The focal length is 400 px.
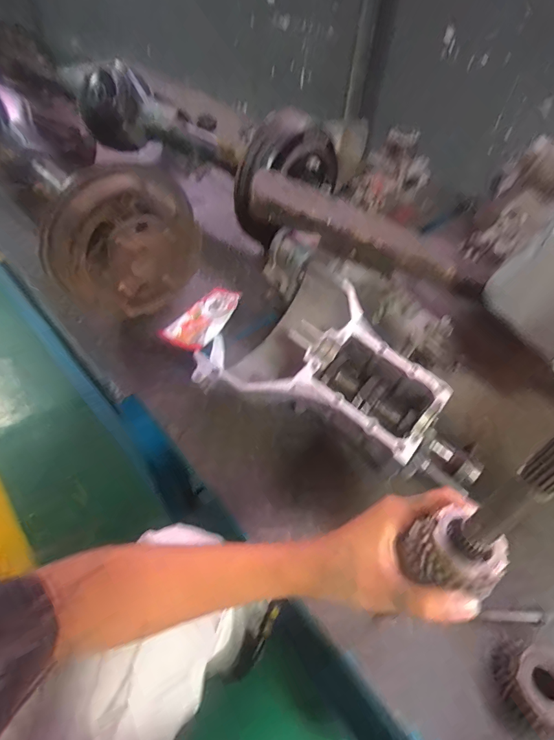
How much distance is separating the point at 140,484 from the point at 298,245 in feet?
1.614

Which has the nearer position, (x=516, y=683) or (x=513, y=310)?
(x=516, y=683)

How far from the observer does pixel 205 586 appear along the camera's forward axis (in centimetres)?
36.7

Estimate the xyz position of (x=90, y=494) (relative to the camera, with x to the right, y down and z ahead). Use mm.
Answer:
(-306, 204, 659)

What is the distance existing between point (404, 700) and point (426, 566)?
235 mm

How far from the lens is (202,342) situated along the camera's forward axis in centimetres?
71.4

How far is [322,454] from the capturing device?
23.20 inches

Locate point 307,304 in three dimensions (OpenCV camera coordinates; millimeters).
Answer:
(54, -114, 699)

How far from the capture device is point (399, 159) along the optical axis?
37.72 inches

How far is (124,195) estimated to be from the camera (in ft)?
2.042

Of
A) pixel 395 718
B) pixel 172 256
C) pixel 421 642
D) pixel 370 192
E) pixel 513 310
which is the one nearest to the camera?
pixel 395 718

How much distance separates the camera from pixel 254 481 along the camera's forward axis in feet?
1.868

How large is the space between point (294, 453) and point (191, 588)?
25.6 cm

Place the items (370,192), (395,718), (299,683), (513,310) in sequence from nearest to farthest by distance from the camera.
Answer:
(395,718) < (513,310) < (299,683) < (370,192)

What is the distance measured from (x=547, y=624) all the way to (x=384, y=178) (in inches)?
36.31

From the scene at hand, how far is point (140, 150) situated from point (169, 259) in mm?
777

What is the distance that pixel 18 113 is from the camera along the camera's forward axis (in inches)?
42.87

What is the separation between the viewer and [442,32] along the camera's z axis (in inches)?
82.40

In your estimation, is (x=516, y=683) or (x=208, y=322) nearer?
(x=516, y=683)

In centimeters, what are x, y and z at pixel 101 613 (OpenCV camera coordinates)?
(-16.2, 22.5, 37.0)

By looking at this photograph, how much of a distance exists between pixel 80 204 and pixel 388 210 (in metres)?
0.733

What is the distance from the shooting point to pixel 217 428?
60.0cm

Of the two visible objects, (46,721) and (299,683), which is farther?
(299,683)
